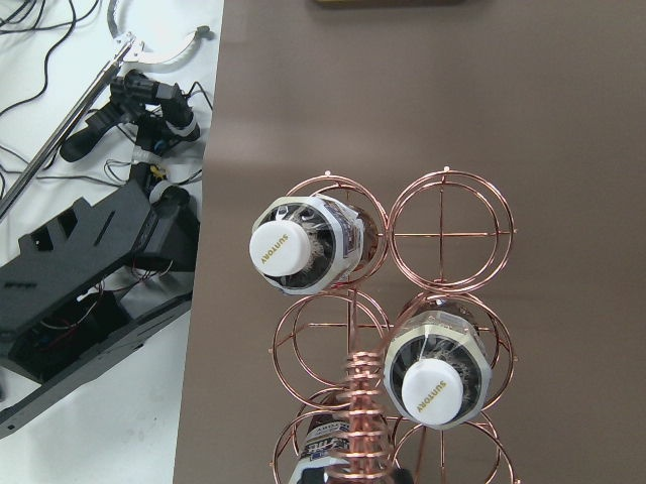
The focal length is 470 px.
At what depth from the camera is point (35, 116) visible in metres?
0.71

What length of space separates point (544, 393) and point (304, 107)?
0.41m

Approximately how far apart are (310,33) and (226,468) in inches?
20.26

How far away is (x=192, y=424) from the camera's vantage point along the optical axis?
0.56 meters

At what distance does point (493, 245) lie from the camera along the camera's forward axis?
1.641 feet

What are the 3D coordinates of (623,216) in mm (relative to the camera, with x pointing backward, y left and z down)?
(-477, -305, -29)

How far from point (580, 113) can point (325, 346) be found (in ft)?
1.21

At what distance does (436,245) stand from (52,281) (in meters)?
0.42

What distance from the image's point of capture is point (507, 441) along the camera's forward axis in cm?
50.0

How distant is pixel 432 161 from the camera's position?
0.51 metres

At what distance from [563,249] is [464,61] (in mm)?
225

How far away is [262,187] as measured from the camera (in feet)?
1.78

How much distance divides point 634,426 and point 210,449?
0.46 metres

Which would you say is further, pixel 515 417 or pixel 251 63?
pixel 251 63

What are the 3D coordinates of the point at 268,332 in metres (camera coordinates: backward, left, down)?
(-0.544, 0.063, 0.102)

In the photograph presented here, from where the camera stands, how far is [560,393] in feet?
1.61

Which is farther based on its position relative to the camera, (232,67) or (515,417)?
(232,67)

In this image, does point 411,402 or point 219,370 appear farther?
point 219,370

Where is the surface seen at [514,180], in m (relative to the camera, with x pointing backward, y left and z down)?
(-0.496, -0.201, -0.067)

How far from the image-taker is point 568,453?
1.605ft

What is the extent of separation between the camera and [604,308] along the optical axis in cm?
48.1
